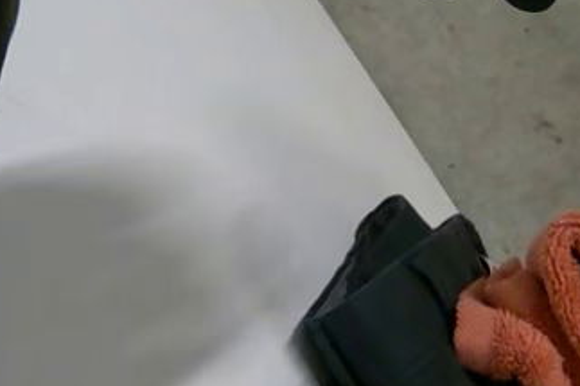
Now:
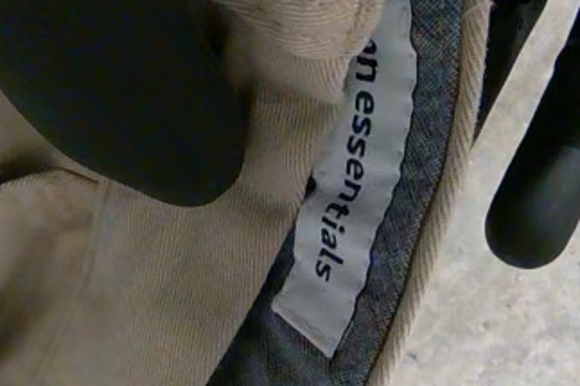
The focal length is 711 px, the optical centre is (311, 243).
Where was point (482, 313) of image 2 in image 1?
out of view
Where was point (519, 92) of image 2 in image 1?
out of view
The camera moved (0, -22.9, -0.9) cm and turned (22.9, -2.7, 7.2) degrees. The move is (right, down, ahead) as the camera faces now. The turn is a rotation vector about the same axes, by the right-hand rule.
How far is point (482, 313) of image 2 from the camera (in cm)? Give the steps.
Match in image 1: out of view, so can't triangulate
Estimated depth ≈ 67.8 cm
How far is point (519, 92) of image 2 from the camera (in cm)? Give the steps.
Match in image 1: out of view, so can't triangulate
Estimated depth ≈ 68.0 cm
